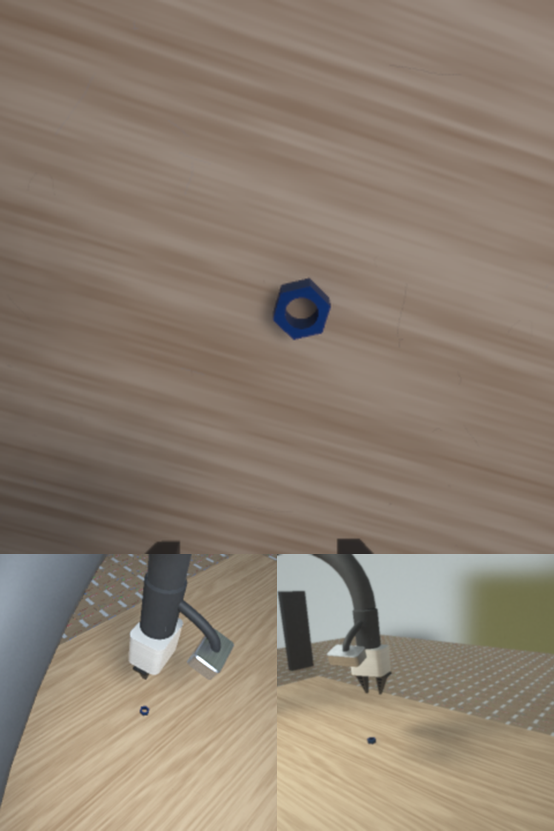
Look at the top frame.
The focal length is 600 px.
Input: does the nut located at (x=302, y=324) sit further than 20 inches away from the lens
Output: No
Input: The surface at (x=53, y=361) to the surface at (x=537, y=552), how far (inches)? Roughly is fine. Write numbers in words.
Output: Nine inches
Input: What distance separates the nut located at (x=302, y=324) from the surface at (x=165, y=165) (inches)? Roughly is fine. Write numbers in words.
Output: Three inches
